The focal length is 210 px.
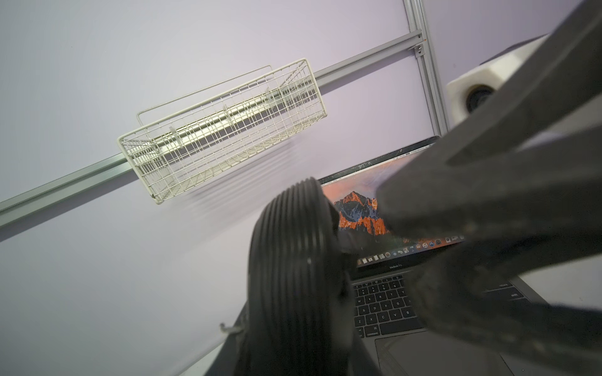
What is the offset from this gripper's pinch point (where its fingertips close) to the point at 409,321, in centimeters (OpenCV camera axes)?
(16.9, 14.0, 22.0)

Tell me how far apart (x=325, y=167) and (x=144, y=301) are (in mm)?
463

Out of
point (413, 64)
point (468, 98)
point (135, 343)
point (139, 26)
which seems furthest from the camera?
point (413, 64)

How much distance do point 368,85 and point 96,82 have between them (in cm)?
55.7

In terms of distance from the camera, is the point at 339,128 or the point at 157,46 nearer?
the point at 157,46

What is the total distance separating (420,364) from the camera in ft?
0.874

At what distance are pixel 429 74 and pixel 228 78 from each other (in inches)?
20.91

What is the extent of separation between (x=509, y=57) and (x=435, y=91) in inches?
23.92

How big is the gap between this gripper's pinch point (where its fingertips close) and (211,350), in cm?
48.9

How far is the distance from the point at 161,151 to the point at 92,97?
137mm

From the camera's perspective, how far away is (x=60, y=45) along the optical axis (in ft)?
1.079

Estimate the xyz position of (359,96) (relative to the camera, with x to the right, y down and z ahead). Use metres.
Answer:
(0.159, -0.211, 0.536)

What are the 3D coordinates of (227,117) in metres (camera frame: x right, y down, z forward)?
(-0.133, -0.122, 0.408)

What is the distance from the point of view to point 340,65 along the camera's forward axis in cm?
48.2

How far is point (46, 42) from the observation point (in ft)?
1.062

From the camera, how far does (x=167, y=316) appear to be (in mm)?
431

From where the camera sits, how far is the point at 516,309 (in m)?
0.047

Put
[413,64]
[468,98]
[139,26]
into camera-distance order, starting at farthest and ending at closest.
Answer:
[413,64] → [139,26] → [468,98]

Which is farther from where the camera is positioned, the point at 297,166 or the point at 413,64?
the point at 413,64

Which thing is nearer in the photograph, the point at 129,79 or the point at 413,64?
the point at 129,79

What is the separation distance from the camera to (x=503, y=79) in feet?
0.317

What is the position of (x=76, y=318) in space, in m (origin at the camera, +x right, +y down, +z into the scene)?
(-0.396, 0.226, 0.380)

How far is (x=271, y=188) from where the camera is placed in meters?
0.483

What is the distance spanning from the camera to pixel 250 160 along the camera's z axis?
1.510 ft

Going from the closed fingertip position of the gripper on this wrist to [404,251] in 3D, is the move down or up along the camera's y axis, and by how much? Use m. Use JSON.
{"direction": "down", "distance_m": 0.070}

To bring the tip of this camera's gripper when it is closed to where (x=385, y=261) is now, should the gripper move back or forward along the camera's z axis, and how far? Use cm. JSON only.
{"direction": "forward", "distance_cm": 32.4}

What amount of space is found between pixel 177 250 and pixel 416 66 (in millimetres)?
738
